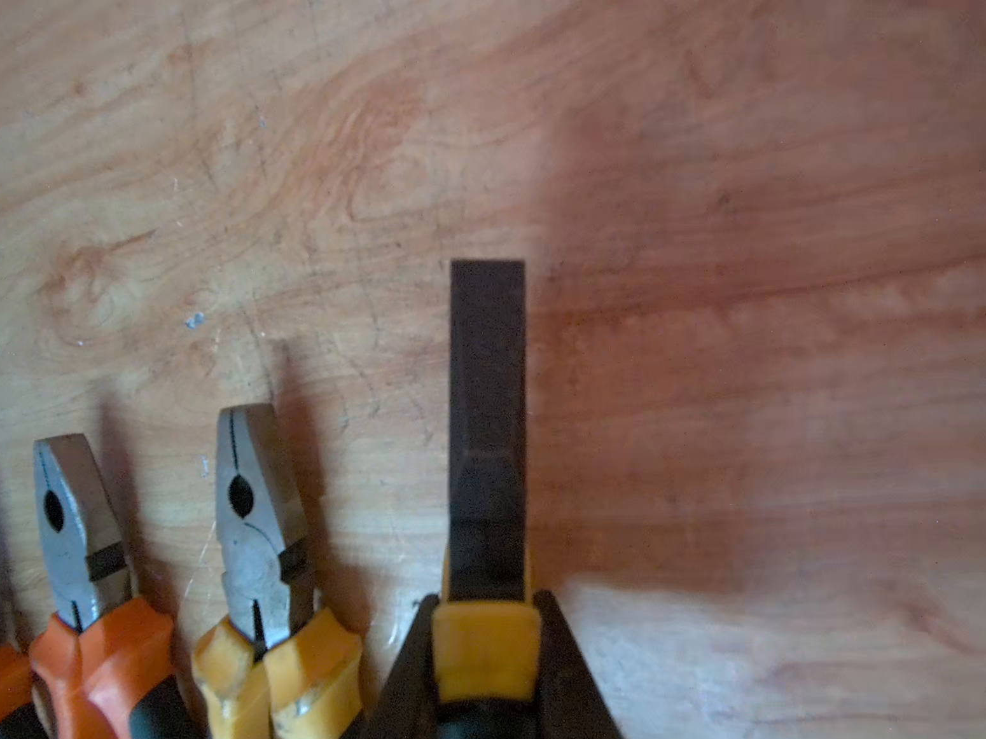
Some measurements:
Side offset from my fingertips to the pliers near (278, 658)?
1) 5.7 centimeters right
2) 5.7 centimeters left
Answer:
2
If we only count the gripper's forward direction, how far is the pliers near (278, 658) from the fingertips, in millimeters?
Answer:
7 millimeters.
